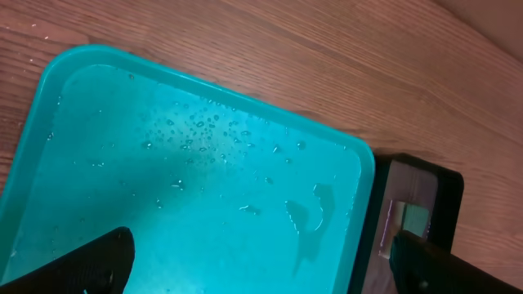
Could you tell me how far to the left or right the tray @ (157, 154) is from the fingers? 11.2 centimeters left.
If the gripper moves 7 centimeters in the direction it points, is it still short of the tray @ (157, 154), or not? Yes.
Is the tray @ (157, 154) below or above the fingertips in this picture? Above.
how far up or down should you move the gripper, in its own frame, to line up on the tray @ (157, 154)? 5.9 centimeters down.
